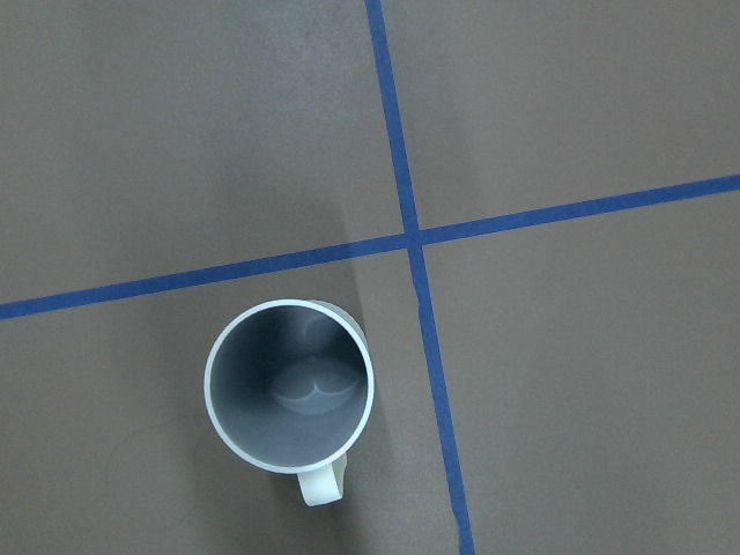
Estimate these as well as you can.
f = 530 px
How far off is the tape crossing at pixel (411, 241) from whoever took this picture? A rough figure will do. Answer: 14 inches
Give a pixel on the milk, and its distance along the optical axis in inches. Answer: not in this picture
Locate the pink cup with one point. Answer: no pink cup visible
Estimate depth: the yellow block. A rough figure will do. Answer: not visible
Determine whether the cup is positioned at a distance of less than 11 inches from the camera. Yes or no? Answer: no
